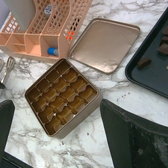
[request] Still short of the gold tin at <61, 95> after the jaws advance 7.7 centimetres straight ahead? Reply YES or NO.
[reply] YES
